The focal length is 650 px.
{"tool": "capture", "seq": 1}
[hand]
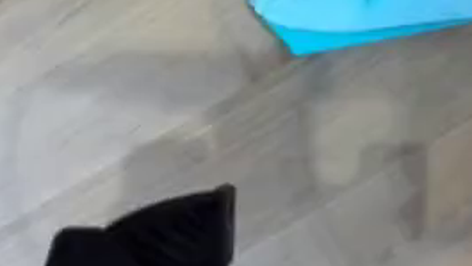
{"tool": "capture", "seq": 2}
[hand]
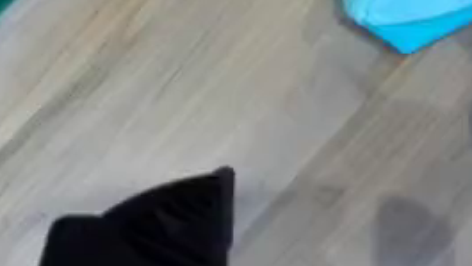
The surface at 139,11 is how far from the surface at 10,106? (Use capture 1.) About 0.101 m apart.
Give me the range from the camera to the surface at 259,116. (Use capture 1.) The camera is 0.418 m from the surface at 259,116.
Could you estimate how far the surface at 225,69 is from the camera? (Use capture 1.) I'd say 0.416 m.
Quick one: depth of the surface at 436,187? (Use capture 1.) I'd estimate 0.426 m.
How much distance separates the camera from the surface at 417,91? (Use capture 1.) 0.424 m.
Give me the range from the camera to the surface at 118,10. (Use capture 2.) Roughly 0.395 m from the viewpoint.
